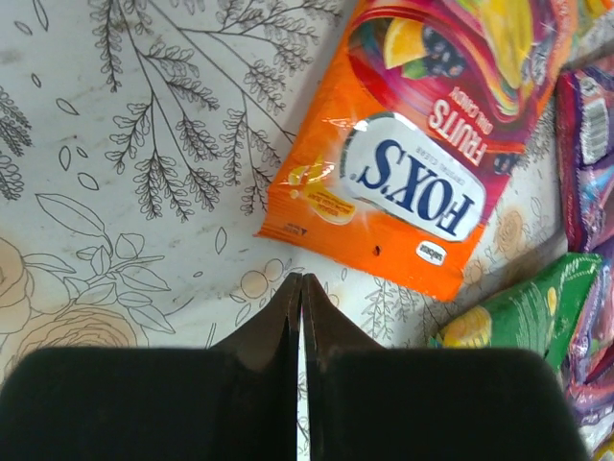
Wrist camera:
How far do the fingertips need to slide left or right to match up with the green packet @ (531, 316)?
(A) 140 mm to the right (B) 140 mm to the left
(A) 140 mm to the right

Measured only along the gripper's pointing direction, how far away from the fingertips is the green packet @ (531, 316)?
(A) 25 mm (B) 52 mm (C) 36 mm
(A) 25 mm

